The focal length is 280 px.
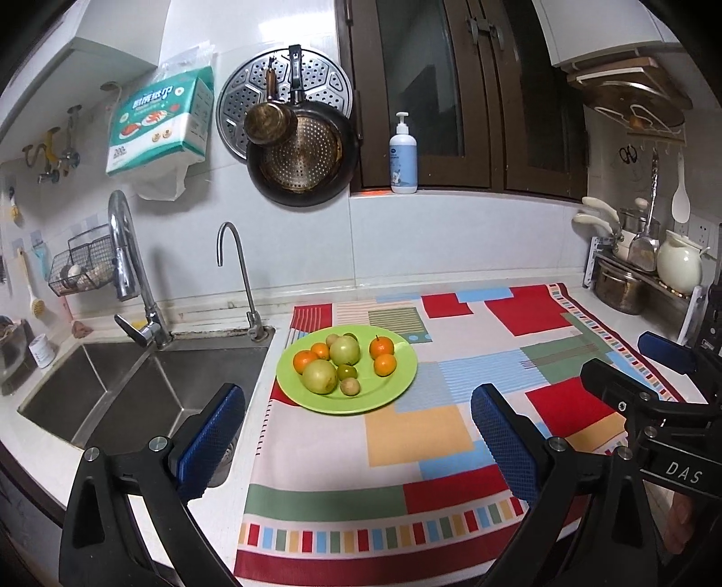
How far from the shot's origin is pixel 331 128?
44.1cm

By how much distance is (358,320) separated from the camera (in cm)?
57.9

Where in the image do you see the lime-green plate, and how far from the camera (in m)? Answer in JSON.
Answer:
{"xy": [396, 384], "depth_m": 0.379}

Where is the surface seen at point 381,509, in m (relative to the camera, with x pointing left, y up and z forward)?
(-0.024, -0.203, 0.224)

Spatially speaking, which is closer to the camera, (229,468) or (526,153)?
(229,468)

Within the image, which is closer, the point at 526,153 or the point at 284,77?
the point at 284,77

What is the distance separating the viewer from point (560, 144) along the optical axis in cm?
55.1

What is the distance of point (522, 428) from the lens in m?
0.072

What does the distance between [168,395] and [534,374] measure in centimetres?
66.4

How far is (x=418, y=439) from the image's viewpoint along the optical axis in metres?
0.303

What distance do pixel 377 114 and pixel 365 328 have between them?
1.589 ft

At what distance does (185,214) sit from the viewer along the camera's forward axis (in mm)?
529

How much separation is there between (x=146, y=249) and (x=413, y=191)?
677mm

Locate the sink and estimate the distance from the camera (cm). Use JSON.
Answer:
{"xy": [148, 388], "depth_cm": 43.7}

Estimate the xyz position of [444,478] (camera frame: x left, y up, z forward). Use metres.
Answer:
(-0.094, -0.186, 0.248)

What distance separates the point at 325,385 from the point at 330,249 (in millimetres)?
331

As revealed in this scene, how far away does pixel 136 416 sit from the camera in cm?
37.8

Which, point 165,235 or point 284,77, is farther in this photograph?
point 165,235

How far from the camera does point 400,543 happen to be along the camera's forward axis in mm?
187

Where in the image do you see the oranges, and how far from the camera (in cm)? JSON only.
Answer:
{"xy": [385, 365], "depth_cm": 40.1}

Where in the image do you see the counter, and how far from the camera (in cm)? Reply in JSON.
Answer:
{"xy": [251, 440], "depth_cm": 29.8}
